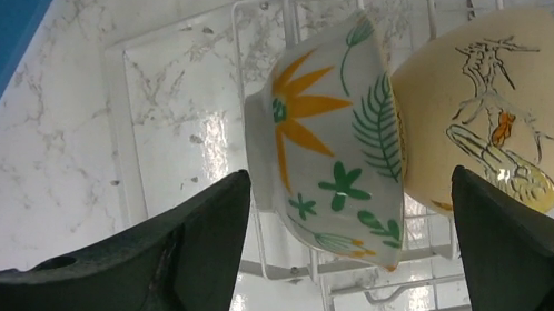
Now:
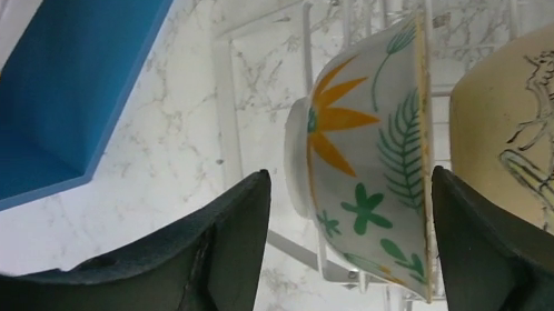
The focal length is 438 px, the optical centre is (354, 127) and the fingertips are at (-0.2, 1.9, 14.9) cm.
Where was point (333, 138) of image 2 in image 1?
[307, 123]
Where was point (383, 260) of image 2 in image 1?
[358, 233]
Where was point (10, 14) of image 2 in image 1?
out of view
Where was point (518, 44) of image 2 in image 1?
[448, 39]
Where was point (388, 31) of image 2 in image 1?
[337, 28]
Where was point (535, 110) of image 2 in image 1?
[473, 90]
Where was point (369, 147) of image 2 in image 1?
[345, 127]
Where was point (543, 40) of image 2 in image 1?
[468, 35]
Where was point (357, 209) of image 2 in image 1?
[335, 186]
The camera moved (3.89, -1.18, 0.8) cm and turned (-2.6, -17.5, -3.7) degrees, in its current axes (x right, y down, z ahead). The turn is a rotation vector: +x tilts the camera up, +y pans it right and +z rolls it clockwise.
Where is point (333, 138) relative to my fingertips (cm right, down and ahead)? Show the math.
Same point in image 1: (307, 123)
Lens distortion: small
Corrected for the turn = (307, 123) rotated by (2.6, 17.5, 3.7) degrees = (443, 104)
Disparity in x = 443 - 333 = 110 px
Pixels from centre = 443 - 354 = 89 px
Depth = (focal length · move right - pixels from centre · move ahead) / disparity = (438 · 3.89 - 89 · 0.8) / 110 = (1703.82 - 71.2) / 110 = 1632.62 / 110 = 14.8 cm
Right of the camera = (x - centre x) · depth / focal length = (333 - 354) · 14.8 / 438 = -0.7 cm
Down from the camera = (y - centre y) · depth / focal length = (138 - 127) · 14.8 / 438 = 0.4 cm
Offset = (right, down, depth) - fingertips = (-0.7, 0.4, 14.8) - (-0.2, 1.9, 14.9) = (-0.5, -1.5, -0.1) cm
Between the fingers? maybe
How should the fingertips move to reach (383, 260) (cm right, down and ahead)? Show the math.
Same point in image 1: (358, 233)
Lens distortion: small
Corrected for the turn = (358, 233) rotated by (2.6, 17.5, 3.7) degrees = (489, 221)
Disparity in x = 489 - 383 = 106 px
Pixels from centre = 489 - 354 = 135 px
Depth = (focal length · move right - pixels from centre · move ahead) / disparity = (438 · 3.89 - 135 · 0.8) / 106 = (1703.82 - 108) / 106 = 1595.82 / 106 = 15.1 cm
Right of the camera = (x - centre x) · depth / focal length = (383 - 354) · 15.1 / 438 = 1.0 cm
Down from the camera = (y - centre y) · depth / focal length = (260 - 127) · 15.1 / 438 = 4.6 cm
Offset = (right, down, depth) - fingertips = (1.0, 4.6, 15.1) - (-0.2, 1.9, 14.9) = (1.2, 2.7, 0.2) cm
Between the fingers? no
